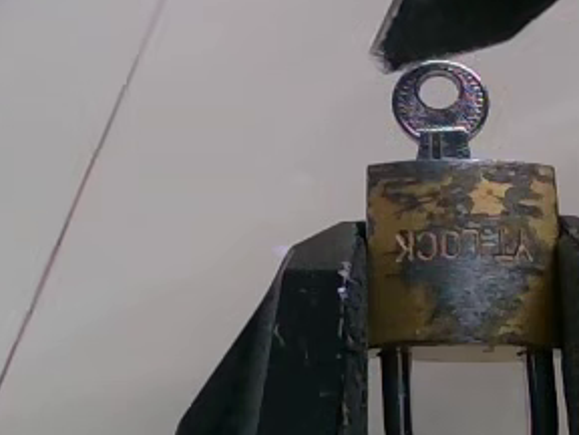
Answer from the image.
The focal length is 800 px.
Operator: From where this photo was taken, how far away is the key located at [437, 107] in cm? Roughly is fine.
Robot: About 11 cm from the camera.
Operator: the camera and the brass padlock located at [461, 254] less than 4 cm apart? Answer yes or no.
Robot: no
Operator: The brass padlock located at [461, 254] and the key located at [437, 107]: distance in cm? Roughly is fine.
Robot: Close to 3 cm.
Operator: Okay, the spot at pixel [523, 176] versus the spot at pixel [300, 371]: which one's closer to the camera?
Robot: It looks like the spot at pixel [300, 371] is nearer.
